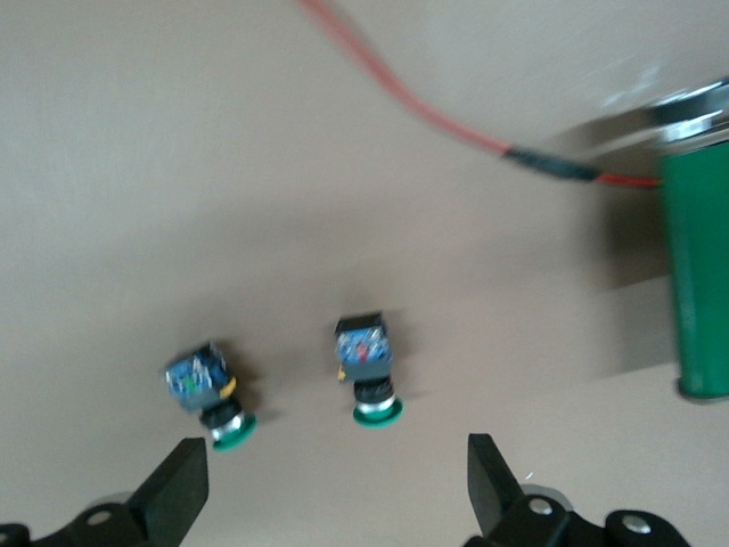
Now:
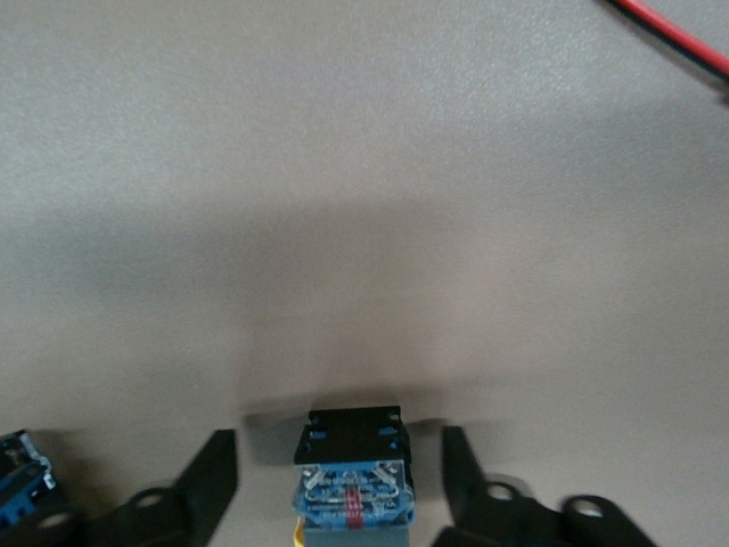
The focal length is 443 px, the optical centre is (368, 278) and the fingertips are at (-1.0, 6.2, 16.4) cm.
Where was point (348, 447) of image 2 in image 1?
[358, 326]
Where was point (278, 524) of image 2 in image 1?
[330, 374]
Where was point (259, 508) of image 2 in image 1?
[321, 370]
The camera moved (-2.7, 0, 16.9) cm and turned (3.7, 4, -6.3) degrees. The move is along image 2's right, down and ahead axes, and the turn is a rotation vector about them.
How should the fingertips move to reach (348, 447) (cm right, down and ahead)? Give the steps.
In image 1: (358, 326)
Lens distortion: small
Without the rotation = (358, 326) rotated by (-3.7, -4, 6.3) degrees = (320, 352)
Parallax in y = 352 - 447 = -95 px
Pixels from centre = 352 - 278 = 74 px
Depth = (focal length * move down - pixels from centre * move ahead) / parallax = (443 * 0 - 74 * 16.9) / (-95) = (0 - 1250.6) / (-95) = -1250.6 / (-95) = 13.2 cm
Right of the camera = (x - centre x) * depth / focal length = (348 - 368) * 13.2 / 443 = -0.6 cm
Down from the camera = (y - centre y) * depth / focal length = (447 - 278) * 13.2 / 443 = 5.0 cm
Offset = (right, down, depth) - fingertips = (-0.6, 5.0, 13.2) - (-1.0, 6.2, 16.4) = (0.4, -1.2, -3.2) cm
Between the fingers? maybe
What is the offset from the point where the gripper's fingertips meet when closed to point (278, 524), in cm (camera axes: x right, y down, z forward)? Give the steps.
In image 1: (330, 374)
Lens distortion: small
Without the rotation = (330, 374) rotated by (-3.7, -4, 6.3) degrees = (286, 399)
Parallax in y = 399 - 524 = -125 px
Pixels from centre = 399 - 278 = 121 px
Depth = (focal length * move down - pixels from centre * move ahead) / parallax = (443 * 0 - 121 * 16.9) / (-125) = (0 - 2044.9) / (-125) = -2044.9 / (-125) = 16.4 cm
Right of the camera = (x - centre x) * depth / focal length = (278 - 368) * 16.4 / 443 = -3.3 cm
Down from the camera = (y - centre y) * depth / focal length = (524 - 278) * 16.4 / 443 = 9.1 cm
Offset = (right, down, depth) - fingertips = (-3.3, 9.1, 16.4) - (-1.0, 6.2, 16.4) = (-2.3, 2.9, 0.0) cm
Between the fingers? no
